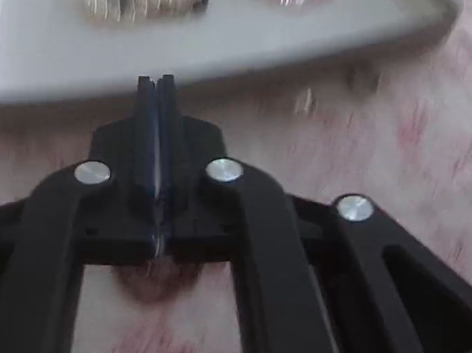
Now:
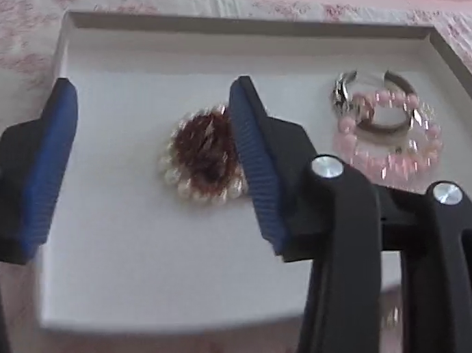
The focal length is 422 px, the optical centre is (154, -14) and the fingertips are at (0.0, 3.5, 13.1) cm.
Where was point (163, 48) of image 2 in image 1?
out of view
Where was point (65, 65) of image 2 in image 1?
out of view
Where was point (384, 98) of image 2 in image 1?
out of view
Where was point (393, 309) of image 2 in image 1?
[300, 101]
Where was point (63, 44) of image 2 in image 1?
out of view
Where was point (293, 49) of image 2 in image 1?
out of view
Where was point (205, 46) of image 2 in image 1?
out of view
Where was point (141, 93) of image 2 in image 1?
out of view
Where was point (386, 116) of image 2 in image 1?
out of view
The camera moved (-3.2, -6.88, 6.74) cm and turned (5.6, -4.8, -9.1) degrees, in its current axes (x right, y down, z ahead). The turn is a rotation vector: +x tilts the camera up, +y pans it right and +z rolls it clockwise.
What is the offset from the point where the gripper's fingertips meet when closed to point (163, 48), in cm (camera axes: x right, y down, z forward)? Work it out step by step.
In image 1: out of view, so can't triangulate
Depth by eye ~ 29.8 cm
Right of the camera = (x - centre x) * depth / focal length = (163 - 154) * 29.8 / 422 = 0.6 cm
Down from the camera = (y - centre y) * depth / focal length = (48 - (-14)) * 29.8 / 422 = 4.4 cm
Offset = (right, down, depth) - fingertips = (0.6, 4.4, 29.8) - (0.0, 3.5, 13.1) = (0.6, 0.9, 16.7) cm
Between the fingers? no
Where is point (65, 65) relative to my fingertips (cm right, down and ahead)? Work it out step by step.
In image 1: out of view, so can't triangulate
Depth by eye ~ 26.9 cm
Right of the camera ~ -5.8 cm
Down from the camera ~ 5.2 cm
Offset = (right, down, depth) - fingertips = (-5.8, 5.2, 26.9) - (0.0, 3.5, 13.1) = (-5.8, 1.7, 13.8) cm
Between the fingers? no
